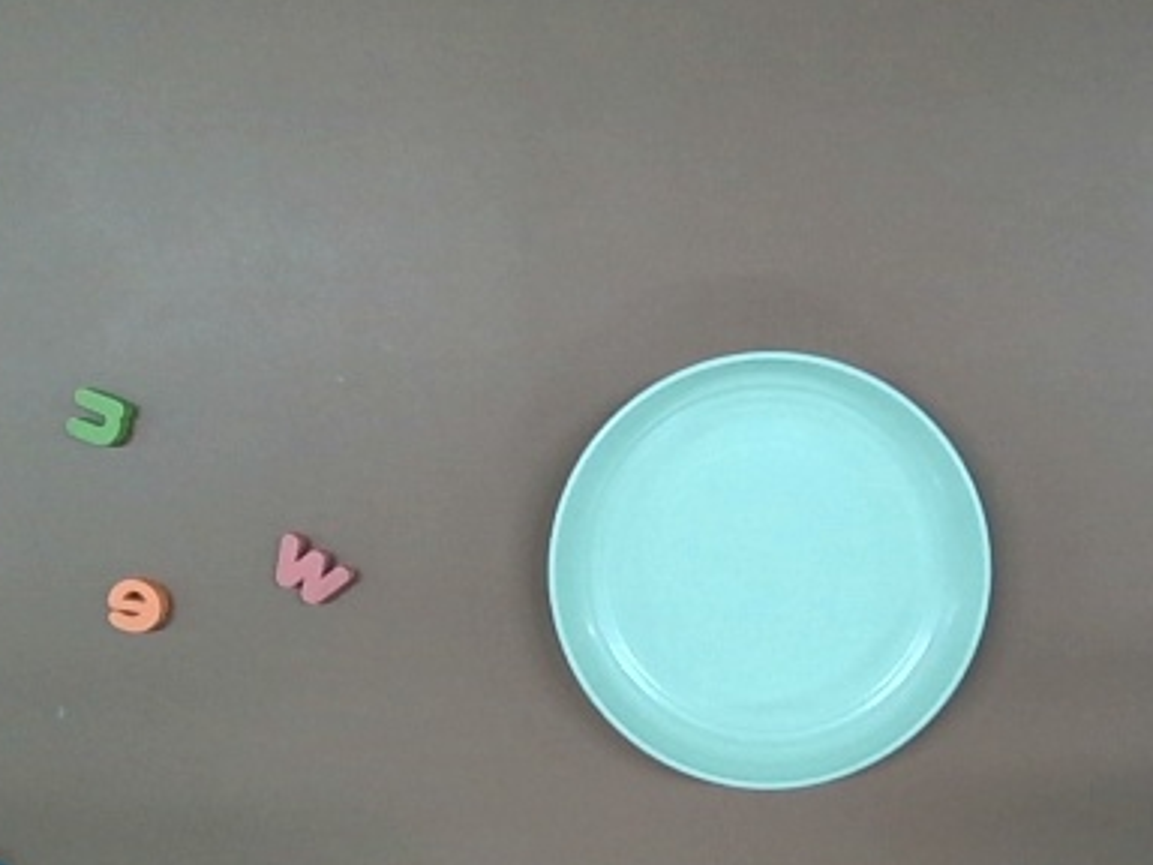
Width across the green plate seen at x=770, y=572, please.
0.200 m.
